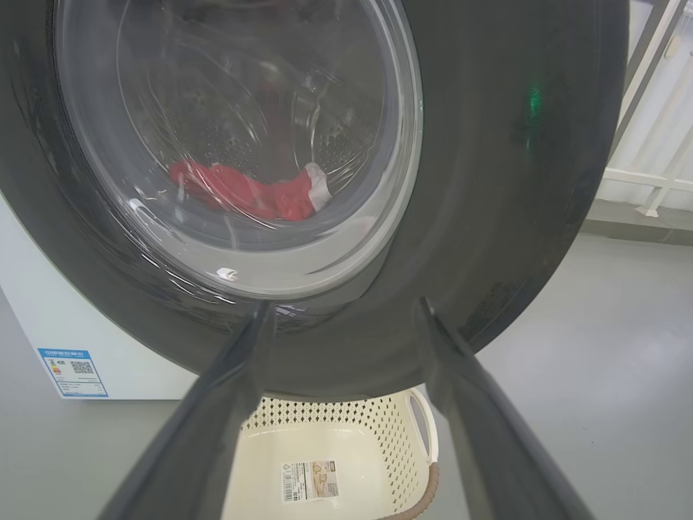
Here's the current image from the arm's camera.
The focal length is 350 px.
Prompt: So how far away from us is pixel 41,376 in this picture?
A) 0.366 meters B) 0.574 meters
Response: B) 0.574 meters

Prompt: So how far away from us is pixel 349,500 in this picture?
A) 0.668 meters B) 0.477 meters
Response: B) 0.477 meters

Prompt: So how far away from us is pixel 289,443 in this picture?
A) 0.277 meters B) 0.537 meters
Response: B) 0.537 meters

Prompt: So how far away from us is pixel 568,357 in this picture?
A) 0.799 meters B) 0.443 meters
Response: A) 0.799 meters

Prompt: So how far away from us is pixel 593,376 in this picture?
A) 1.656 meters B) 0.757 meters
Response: B) 0.757 meters

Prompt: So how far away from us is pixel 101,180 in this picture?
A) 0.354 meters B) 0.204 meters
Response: A) 0.354 meters

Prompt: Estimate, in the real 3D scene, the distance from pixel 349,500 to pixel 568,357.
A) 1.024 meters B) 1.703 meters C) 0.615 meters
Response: C) 0.615 meters

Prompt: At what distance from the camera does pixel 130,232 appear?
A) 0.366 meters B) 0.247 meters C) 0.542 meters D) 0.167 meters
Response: A) 0.366 meters

